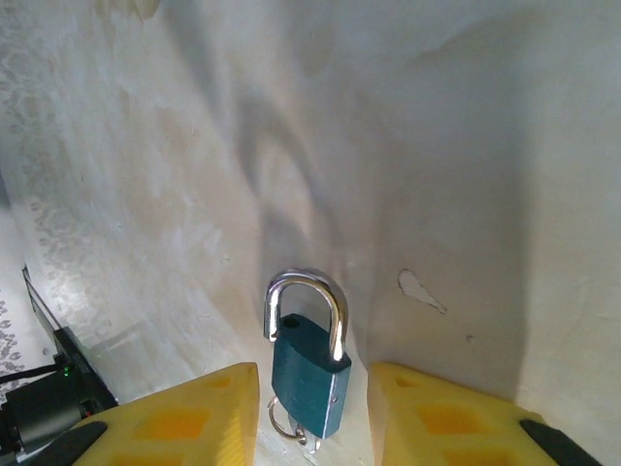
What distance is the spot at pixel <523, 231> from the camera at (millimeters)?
Approximately 62 mm.
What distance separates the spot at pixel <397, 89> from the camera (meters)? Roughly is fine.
Approximately 0.07 m.
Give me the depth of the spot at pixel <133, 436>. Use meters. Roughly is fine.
Approximately 0.06 m.
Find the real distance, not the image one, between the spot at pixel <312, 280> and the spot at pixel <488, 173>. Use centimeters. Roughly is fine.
Approximately 5 cm.
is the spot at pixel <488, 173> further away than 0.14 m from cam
No.
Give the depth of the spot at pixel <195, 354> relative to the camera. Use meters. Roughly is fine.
Approximately 0.18 m.
